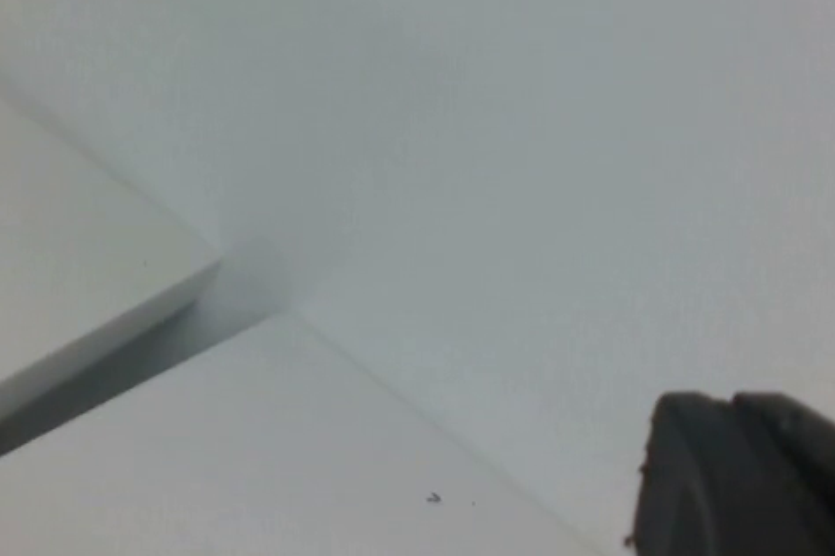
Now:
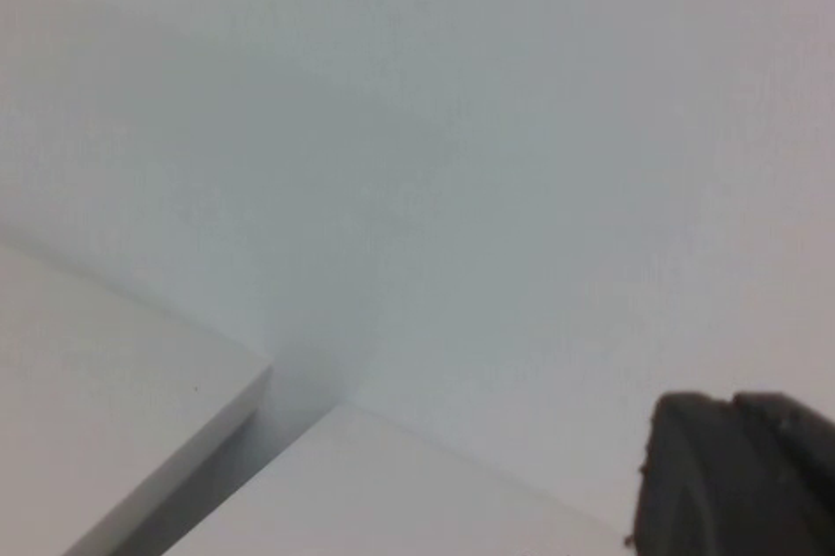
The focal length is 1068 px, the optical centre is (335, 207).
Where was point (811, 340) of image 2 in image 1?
[760, 347]
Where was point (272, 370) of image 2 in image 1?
[222, 264]
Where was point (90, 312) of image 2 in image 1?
[51, 165]
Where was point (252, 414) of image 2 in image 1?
[190, 304]
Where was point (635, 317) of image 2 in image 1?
[595, 289]
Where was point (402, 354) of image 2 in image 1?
[356, 276]
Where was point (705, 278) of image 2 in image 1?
[674, 266]
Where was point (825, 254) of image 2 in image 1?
[796, 267]
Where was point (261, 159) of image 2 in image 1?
[261, 50]
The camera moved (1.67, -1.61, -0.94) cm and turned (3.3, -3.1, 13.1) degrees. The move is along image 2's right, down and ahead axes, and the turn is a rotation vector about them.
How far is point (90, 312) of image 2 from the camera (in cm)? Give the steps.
Same point in image 1: (51, 165)
Lens distortion: small
With the camera's turn undone = (51, 165) rotated by (-3.3, 3.1, -13.1) degrees = (116, 284)
Shift in y = 284 - 312 = -28 px
Pixels from centre = 284 - 207 = 77 px
Depth = (focal length * move down - pixels from centre * move ahead) / shift = (1068 * (-1.61) - 77 * (-0.94)) / (-28) = (-1719.48 - (-72.38)) / (-28) = -1647.1 / (-28) = 58.8 cm
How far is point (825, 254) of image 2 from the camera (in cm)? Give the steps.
Same point in image 1: (796, 267)
Lens distortion: small
With the camera's turn undone = (796, 267) rotated by (-3.3, 3.1, -13.1) degrees = (876, 215)
Shift in x = 876 - 825 = 51 px
Pixels from centre = 876 - 335 = 541 px
Depth = (focal length * move right - pixels from centre * move ahead) / shift = (1068 * 1.67 - 541 * (-0.94)) / 51 = (1783.56 - (-508.54)) / 51 = 2292.1 / 51 = 44.9 cm
